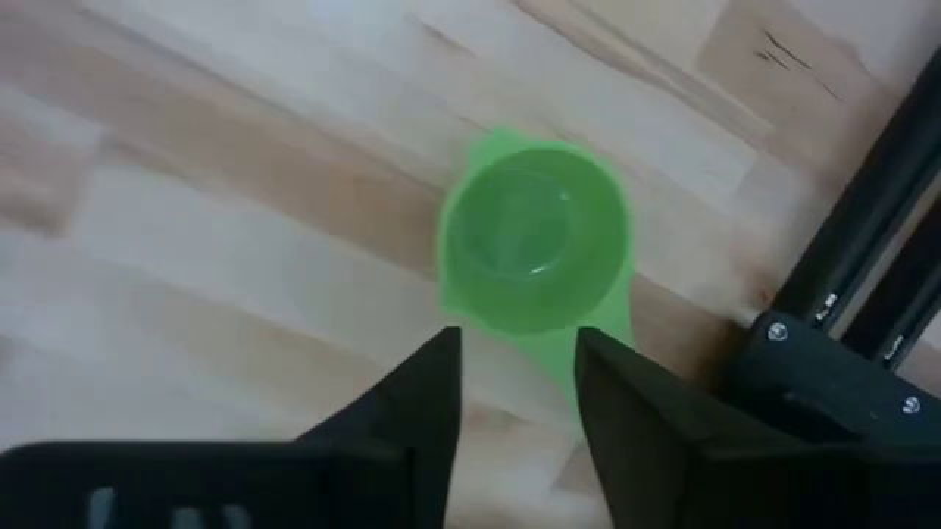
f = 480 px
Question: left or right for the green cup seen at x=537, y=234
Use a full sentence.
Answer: Relative to the gripper, the green cup seen at x=537, y=234 is on the right.

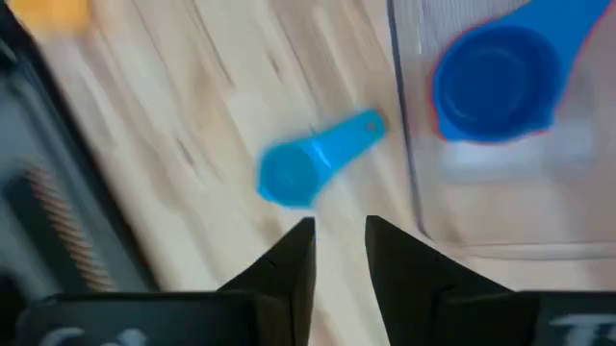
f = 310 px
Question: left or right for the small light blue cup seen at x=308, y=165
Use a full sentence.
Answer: Relative to the gripper, the small light blue cup seen at x=308, y=165 is on the left.

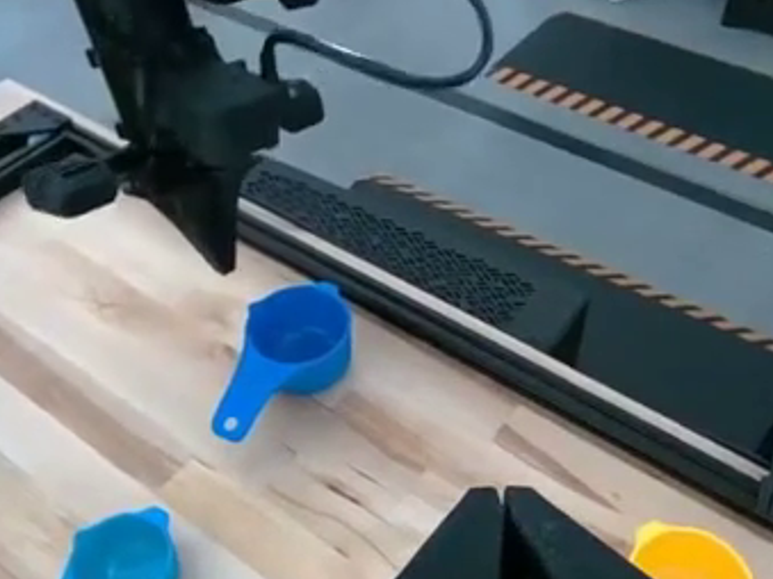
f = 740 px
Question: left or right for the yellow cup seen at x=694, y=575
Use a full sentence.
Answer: Relative to the gripper, the yellow cup seen at x=694, y=575 is on the right.

